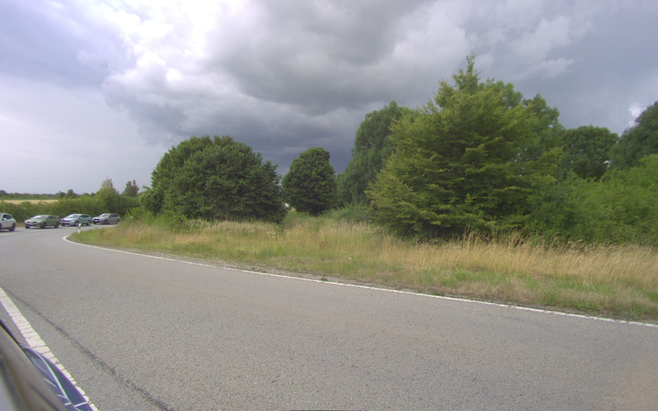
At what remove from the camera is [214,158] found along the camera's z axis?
970 inches

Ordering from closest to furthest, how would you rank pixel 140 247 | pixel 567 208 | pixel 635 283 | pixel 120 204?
pixel 635 283, pixel 567 208, pixel 140 247, pixel 120 204

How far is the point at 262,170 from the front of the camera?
26.4 meters

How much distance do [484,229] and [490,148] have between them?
116 inches

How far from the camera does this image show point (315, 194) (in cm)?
5219

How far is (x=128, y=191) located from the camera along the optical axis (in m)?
71.0

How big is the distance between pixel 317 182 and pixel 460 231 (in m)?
37.5

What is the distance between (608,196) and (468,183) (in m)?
5.10

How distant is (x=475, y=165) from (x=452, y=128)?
2130 millimetres

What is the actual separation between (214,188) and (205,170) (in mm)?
2581

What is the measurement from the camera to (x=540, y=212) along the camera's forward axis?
37.4 feet

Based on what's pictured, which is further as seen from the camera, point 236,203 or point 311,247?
point 236,203

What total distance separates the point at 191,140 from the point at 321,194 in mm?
19764

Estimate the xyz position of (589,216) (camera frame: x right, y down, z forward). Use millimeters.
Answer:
(7760, 354, 9993)

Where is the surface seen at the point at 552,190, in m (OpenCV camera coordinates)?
(8.27, -0.49, 12.38)

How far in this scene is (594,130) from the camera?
33.6 meters

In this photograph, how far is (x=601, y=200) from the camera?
11.5 meters

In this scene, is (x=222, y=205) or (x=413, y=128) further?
(x=222, y=205)

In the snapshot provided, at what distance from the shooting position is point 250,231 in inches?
745

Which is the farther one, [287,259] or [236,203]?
[236,203]

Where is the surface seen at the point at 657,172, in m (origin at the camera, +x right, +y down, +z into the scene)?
(14.44, -1.36, 14.83)

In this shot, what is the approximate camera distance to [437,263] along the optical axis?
8.29m

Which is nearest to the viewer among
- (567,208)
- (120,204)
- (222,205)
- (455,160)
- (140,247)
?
(567,208)
